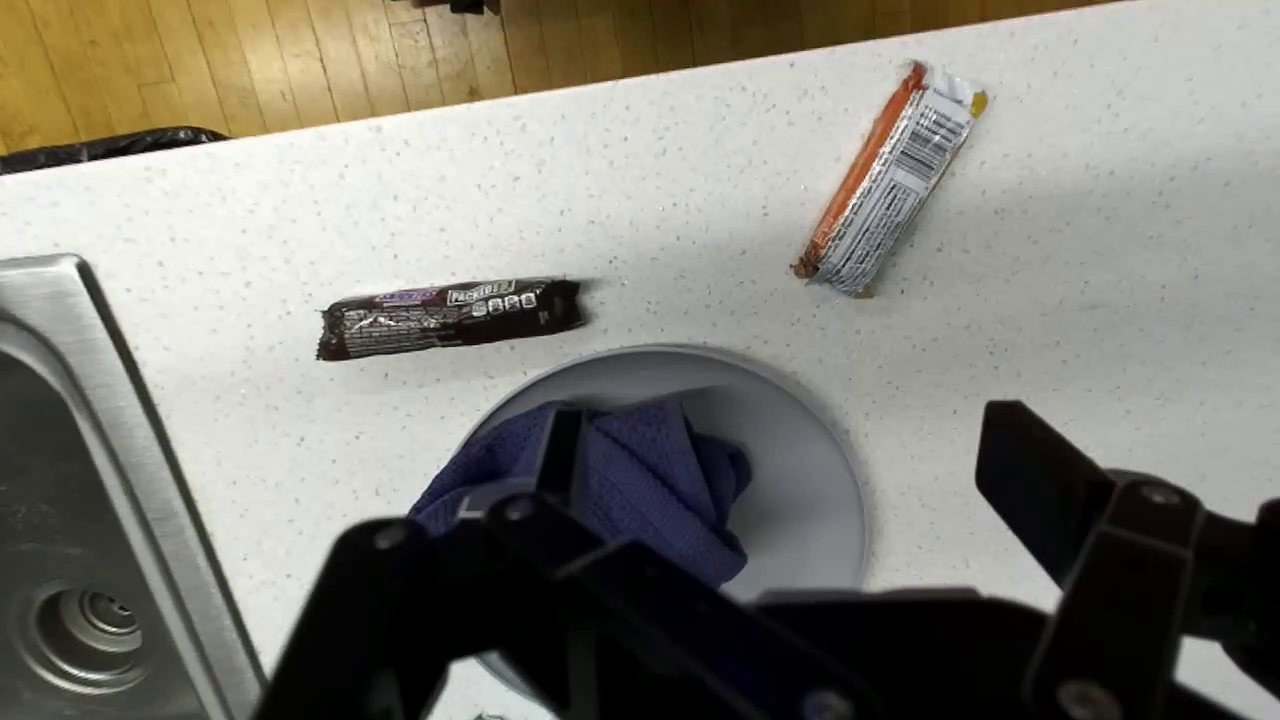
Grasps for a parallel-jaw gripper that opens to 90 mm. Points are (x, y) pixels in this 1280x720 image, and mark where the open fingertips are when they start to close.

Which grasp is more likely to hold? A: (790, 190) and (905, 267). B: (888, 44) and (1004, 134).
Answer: A

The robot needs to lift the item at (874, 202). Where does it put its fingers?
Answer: [[834, 152], [923, 213]]

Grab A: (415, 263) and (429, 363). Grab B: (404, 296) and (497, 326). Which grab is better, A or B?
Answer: A

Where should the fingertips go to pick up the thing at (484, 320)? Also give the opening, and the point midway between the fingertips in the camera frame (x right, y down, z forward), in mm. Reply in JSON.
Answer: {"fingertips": [[442, 265], [460, 356]], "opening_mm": 52, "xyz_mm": [-106, -22, 395]}

